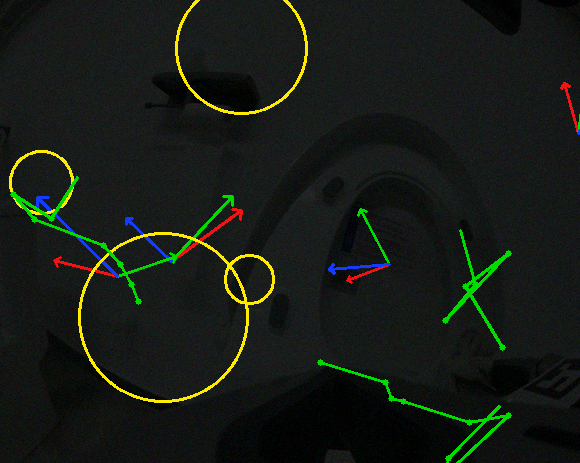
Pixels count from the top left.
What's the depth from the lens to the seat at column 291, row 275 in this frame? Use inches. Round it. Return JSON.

{"result_in": 10}

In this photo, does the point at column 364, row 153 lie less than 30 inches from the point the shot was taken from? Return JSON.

{"result": true}

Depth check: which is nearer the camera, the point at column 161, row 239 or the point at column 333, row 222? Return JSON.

{"result": "point at column 333, row 222"}

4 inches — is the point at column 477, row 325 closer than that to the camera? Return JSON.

{"result": false}

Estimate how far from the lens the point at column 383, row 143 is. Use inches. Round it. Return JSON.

{"result_in": 14}

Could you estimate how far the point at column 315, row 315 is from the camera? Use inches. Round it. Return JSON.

{"result_in": 9}

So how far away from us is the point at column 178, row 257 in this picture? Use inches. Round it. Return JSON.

{"result_in": 20}

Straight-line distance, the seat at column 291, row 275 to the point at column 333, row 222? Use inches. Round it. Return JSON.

{"result_in": 4}

